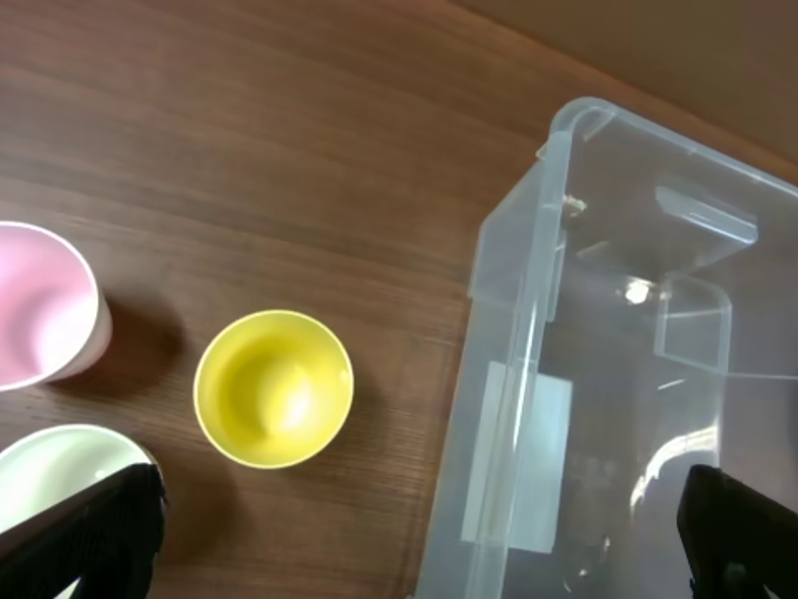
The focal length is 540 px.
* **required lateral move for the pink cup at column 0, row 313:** Left
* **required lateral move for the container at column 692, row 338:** Right
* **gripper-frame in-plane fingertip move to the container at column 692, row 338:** 9 in right, 6 in down
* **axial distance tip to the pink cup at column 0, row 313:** 8 in
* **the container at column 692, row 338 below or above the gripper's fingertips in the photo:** Above
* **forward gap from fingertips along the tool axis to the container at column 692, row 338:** 13 in
